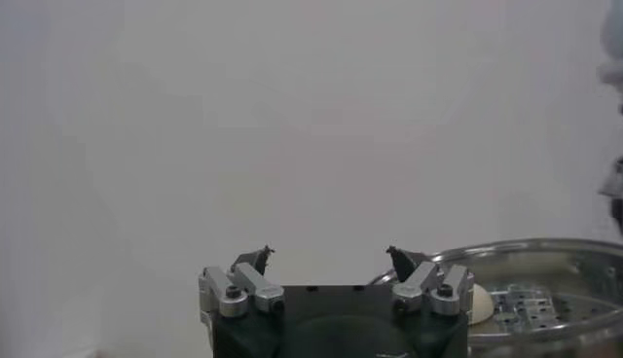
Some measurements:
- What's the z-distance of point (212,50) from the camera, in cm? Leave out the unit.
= 68.5
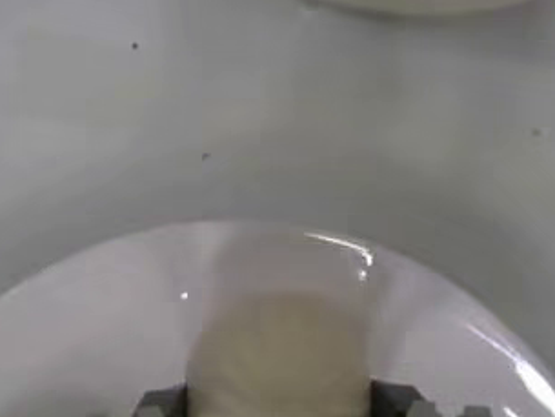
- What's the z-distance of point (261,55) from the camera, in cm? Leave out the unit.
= 28.4
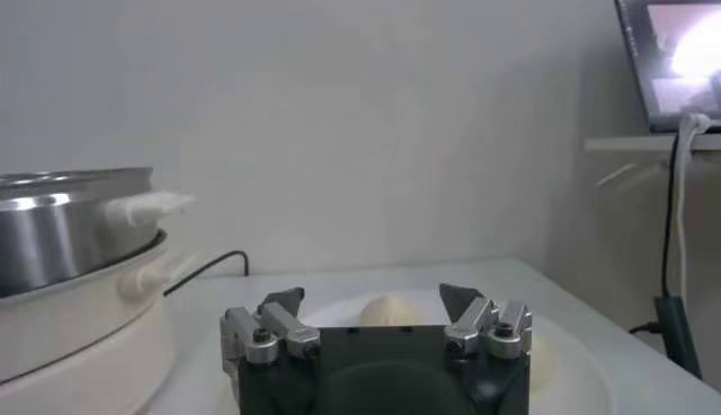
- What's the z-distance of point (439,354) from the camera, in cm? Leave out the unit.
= 15.1
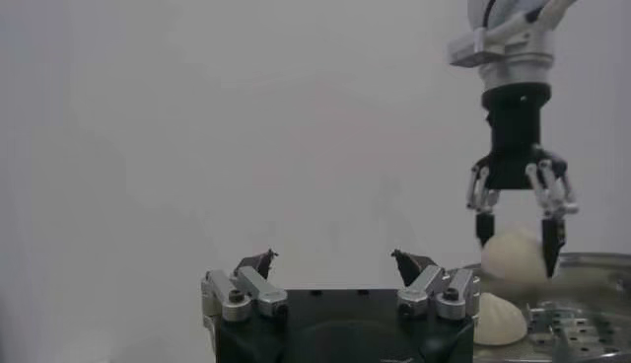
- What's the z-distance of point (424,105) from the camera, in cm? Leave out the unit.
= 68.1
